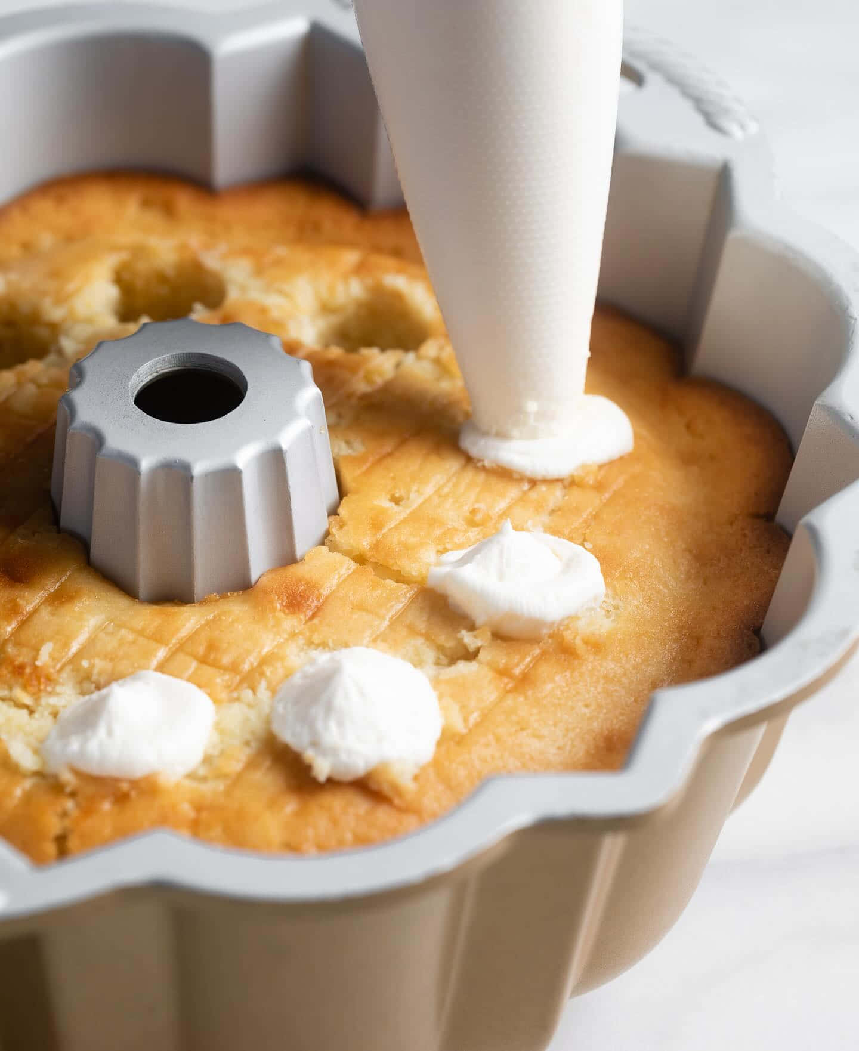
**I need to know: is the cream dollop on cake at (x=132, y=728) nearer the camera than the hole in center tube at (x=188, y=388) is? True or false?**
true

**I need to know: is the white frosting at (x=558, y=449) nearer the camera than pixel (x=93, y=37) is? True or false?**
true

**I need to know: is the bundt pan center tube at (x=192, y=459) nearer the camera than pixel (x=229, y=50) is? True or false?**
true

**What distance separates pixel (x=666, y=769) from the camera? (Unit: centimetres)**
30.3 cm

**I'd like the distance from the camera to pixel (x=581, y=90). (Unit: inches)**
13.9 in

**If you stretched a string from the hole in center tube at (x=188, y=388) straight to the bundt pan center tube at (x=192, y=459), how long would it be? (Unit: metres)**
0.034 m

